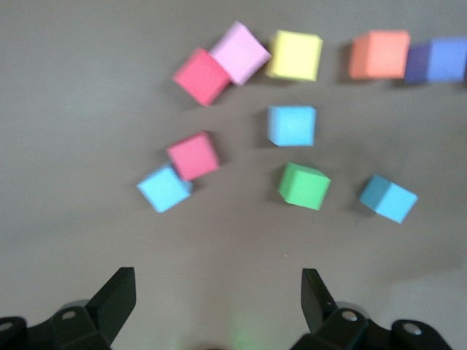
how far and which way, in camera directions (left/right, up/down, forward/back), is the light blue block near (x=290, y=122) from the green block near (x=303, y=186)?
1: right: 3 cm, then up: 10 cm, then back: 3 cm
2: right: 3 cm, then down: 10 cm, then back: 3 cm
3: left: 3 cm, then up: 10 cm, then back: 3 cm
4: left: 3 cm, then down: 10 cm, then back: 3 cm
-> 3
The pink block near (x=238, y=52) won't move. To reach it, does the green block near (x=303, y=186) go up or down in the image?
1: down
2: up
-> 2
Based on the photo, is the light blue block near (x=290, y=122) narrow enough to grip with fingers that open to 10 cm?
1: Yes
2: No
-> 1
